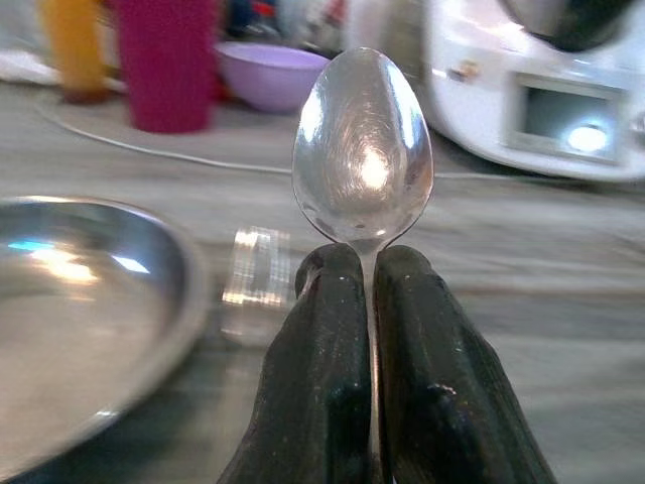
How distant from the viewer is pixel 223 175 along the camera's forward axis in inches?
12.74

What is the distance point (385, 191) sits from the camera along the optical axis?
0.122m

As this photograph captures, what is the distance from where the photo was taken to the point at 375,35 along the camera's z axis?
0.564 metres

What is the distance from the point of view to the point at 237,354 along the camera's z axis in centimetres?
16.7

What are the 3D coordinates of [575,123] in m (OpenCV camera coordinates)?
(0.243, -0.109, 0.390)

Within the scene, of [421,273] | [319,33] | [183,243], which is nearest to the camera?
[421,273]

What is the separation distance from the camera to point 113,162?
0.326 m

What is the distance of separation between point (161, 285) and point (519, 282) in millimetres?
197

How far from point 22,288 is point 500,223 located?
299mm

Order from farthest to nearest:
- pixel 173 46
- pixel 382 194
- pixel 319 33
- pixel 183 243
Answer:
pixel 319 33 > pixel 173 46 > pixel 183 243 > pixel 382 194

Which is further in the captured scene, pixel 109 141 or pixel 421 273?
pixel 109 141

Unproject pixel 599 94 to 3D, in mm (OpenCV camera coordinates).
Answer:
(263, -136, 388)

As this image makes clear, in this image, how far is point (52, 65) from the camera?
42.2 centimetres

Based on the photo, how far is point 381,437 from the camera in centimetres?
6.6

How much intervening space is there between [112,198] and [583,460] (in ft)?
0.939

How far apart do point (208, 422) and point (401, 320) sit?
0.103 meters

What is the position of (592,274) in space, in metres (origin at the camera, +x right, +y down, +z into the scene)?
(0.171, 0.024, 0.258)

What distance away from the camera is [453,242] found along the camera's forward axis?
0.895ft

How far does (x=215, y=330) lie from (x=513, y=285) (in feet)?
0.553

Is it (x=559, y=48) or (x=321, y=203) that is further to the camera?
(x=559, y=48)

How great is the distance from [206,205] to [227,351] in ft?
0.446

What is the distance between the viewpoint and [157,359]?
0.135 meters

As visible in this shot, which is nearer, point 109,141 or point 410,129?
point 410,129
